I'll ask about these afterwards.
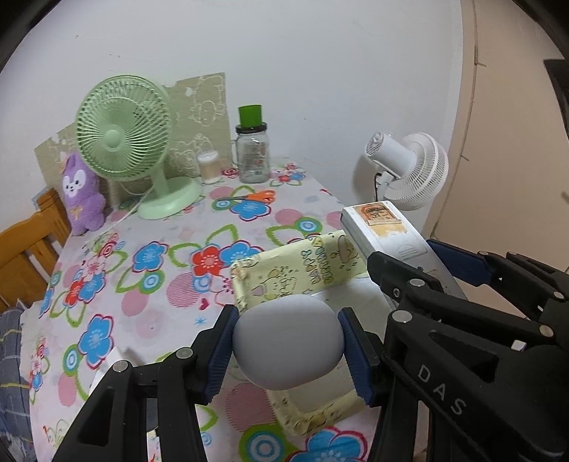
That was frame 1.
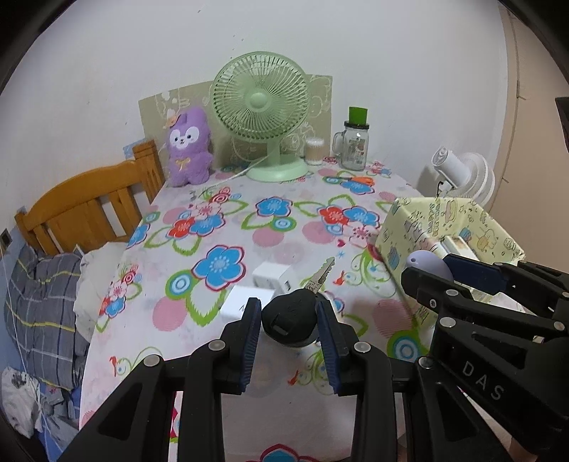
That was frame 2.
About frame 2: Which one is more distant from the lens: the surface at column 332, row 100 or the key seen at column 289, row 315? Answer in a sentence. Of the surface at column 332, row 100 and the key seen at column 289, row 315, the more distant from the viewpoint is the surface at column 332, row 100.
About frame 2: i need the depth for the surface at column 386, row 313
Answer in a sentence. From the look of it, the surface at column 386, row 313 is 0.249 metres from the camera.
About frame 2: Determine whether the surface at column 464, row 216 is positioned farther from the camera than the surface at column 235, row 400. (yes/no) Yes
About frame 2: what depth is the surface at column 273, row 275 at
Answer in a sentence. Seen from the camera, the surface at column 273, row 275 lies at a depth of 0.245 metres.
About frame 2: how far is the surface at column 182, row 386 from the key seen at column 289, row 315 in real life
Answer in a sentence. The distance separating the key seen at column 289, row 315 and the surface at column 182, row 386 is roughly 0.069 metres.
